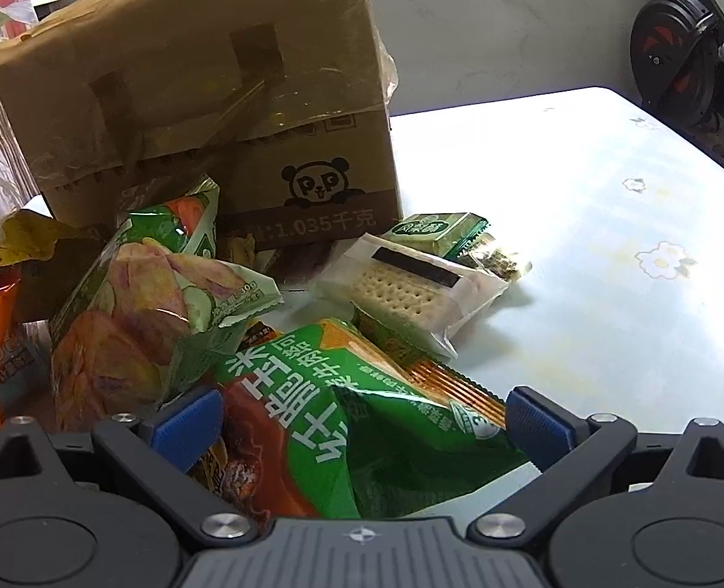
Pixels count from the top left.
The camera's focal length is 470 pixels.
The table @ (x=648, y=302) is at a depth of 245 mm.
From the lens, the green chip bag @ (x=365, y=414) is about 129 mm away.
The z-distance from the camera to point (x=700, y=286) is 243 mm.
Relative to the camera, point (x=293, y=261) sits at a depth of 343 mm.
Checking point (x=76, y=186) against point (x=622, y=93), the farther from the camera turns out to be point (x=622, y=93).
